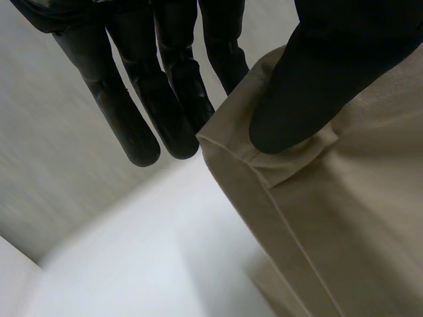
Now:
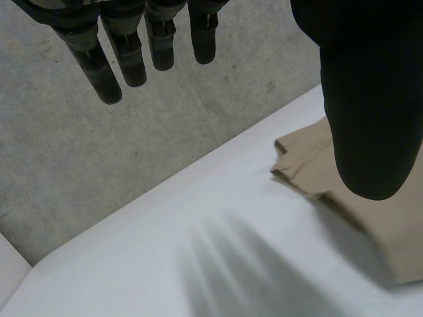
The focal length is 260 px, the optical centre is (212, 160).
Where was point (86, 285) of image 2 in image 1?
[107, 299]
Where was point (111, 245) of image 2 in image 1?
[126, 246]
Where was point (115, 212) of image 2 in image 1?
[121, 202]
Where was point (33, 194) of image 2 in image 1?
[28, 188]
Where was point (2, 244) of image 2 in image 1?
[0, 244]
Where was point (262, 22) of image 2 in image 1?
out of view
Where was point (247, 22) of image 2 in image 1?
out of view
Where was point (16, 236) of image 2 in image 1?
[13, 234]
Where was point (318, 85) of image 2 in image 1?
hidden
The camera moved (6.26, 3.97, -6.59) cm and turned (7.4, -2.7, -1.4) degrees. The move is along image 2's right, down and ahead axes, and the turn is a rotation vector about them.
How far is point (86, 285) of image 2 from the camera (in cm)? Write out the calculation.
Match in image 1: (107, 299)
Lens distortion: small
Corrected for the turn = (107, 299) rotated by (-7.4, 2.7, 1.4) degrees = (109, 340)
Disparity in y = 340 - 285 = 55 px
Pixels from centre = 340 - 160 = 180 px
Depth = (focal length * move down - pixels from centre * move ahead) / disparity = (260 * 3.97 - 180 * (-6.59)) / 55 = (1032.2 - (-1186.2)) / 55 = 2218.4 / 55 = 40.3 cm
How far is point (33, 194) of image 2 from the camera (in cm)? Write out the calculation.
Match in image 1: (28, 188)
Lens distortion: small
Corrected for the turn = (28, 188) rotated by (-7.4, 2.7, 1.4) degrees = (41, 217)
Disparity in y = 217 - 194 = 23 px
Pixels from centre = 217 - 160 = 57 px
Depth = (focal length * move down - pixels from centre * move ahead) / disparity = (260 * 3.97 - 57 * (-6.59)) / 23 = (1032.2 - (-375.63)) / 23 = 1407.83 / 23 = 61.2 cm
